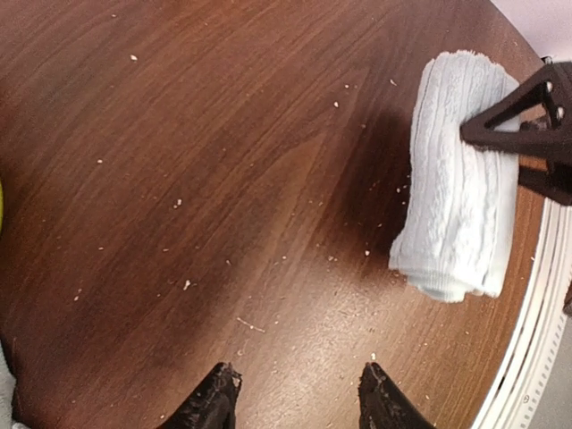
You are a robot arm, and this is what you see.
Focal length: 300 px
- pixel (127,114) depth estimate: 6.5 in.
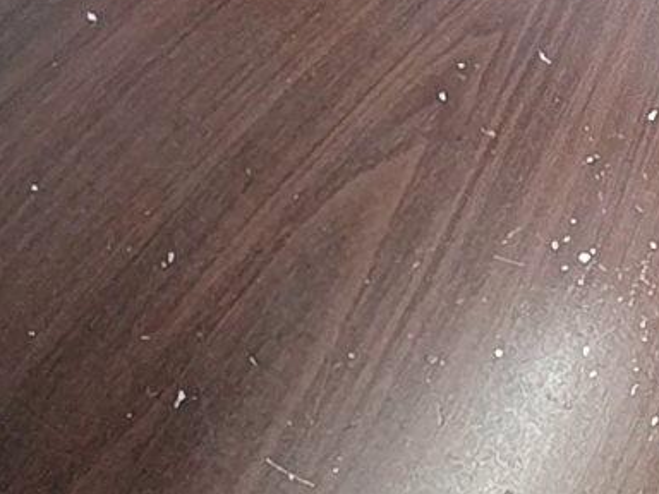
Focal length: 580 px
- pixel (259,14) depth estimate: 9.2 in.
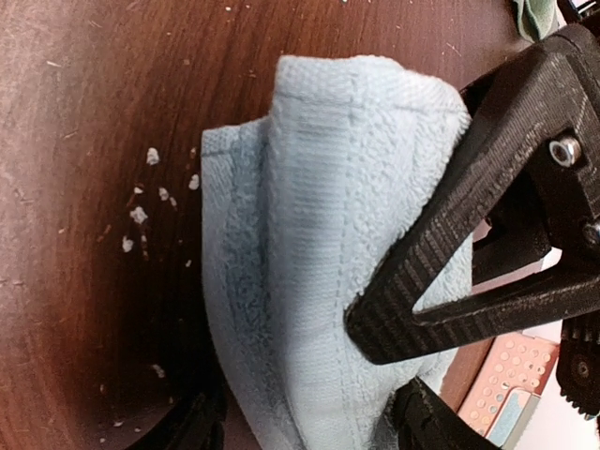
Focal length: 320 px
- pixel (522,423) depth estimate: 8.9 in.
